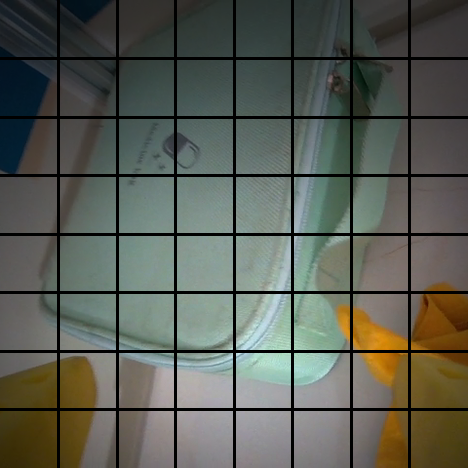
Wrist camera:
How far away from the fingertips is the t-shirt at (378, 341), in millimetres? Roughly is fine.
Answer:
81
